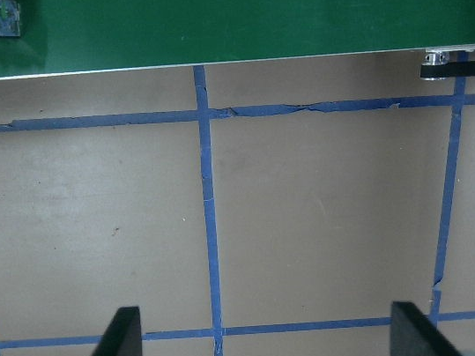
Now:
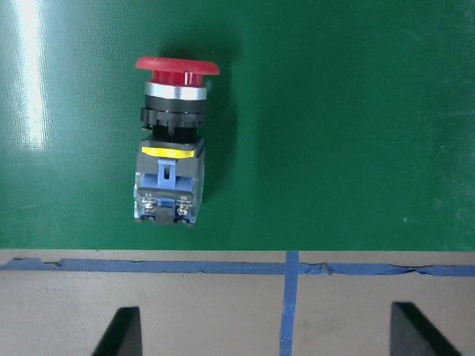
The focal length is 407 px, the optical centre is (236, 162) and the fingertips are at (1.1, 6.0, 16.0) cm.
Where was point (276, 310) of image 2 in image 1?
[195, 152]
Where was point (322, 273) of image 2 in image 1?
[229, 116]
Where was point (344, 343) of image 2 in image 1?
[255, 177]
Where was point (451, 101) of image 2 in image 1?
out of view
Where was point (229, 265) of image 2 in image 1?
[151, 116]
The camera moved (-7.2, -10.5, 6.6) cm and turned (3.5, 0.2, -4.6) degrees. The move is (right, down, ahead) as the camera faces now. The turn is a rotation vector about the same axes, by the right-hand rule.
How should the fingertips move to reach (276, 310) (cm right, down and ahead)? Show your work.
In image 1: (195, 152)
Lens distortion: small
Without the rotation = (195, 152) rotated by (-3.5, -0.2, 4.6) degrees = (193, 174)
Disparity in y = 174 - 310 = -136 px
Pixels from centre = 174 - 162 = 12 px
Depth = (focal length * move down - pixels from centre * move ahead) / disparity = (407 * (-10.5) - 12 * 6.6) / (-136) = (-4273.5 - 79.2) / (-136) = -4352.7 / (-136) = 32.0 cm
Right of the camera = (x - centre x) * depth / focal length = (276 - 236) * 32.0 / 407 = 3.1 cm
Down from the camera = (y - centre y) * depth / focal length = (310 - 162) * 32.0 / 407 = 11.6 cm
From the fingertips = (right, down, depth) - fingertips = (3.1, 11.6, 32.0) - (1.1, 6.0, 16.0) = (2.0, 5.6, 16.0) cm
Would the fingertips close on that exact spot? no
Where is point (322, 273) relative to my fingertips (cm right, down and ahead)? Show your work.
In image 1: (229, 116)
Lens distortion: small
Without the rotation = (229, 116) rotated by (-3.5, -0.2, 4.6) degrees = (230, 141)
Disparity in y = 141 - 273 = -132 px
Pixels from centre = 141 - 162 = -21 px
Depth = (focal length * move down - pixels from centre * move ahead) / disparity = (407 * (-10.5) - (-21) * 6.6) / (-132) = (-4273.5 - (-138.6)) / (-132) = -4134.9 / (-132) = 31.3 cm
Right of the camera = (x - centre x) * depth / focal length = (322 - 236) * 31.3 / 407 = 6.6 cm
Down from the camera = (y - centre y) * depth / focal length = (273 - 162) * 31.3 / 407 = 8.5 cm
From the fingertips = (right, down, depth) - fingertips = (6.6, 8.5, 31.3) - (1.1, 6.0, 16.0) = (5.5, 2.5, 15.3) cm
Would the fingertips close on that exact spot? no
